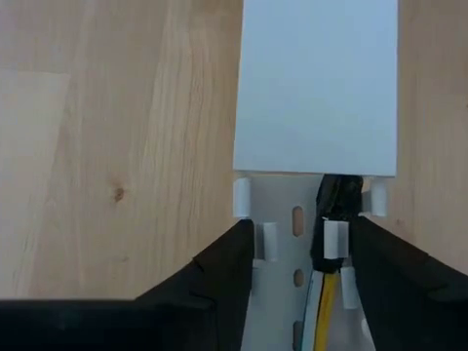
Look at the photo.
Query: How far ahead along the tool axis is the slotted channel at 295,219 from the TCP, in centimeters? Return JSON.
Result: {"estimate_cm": 0.5}
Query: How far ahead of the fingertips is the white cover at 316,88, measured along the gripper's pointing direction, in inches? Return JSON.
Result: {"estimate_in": 0.2}
